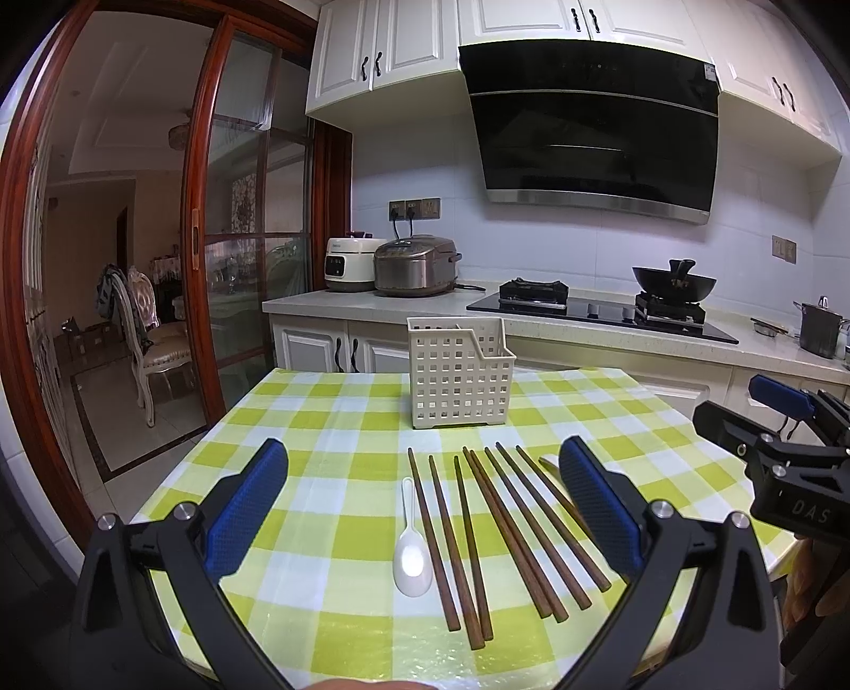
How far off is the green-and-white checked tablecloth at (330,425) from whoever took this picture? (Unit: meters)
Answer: Looks like 0.472m.
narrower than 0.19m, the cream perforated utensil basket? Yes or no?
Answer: yes
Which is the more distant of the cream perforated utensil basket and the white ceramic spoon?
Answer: The cream perforated utensil basket.
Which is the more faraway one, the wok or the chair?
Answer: The chair lies farther out.
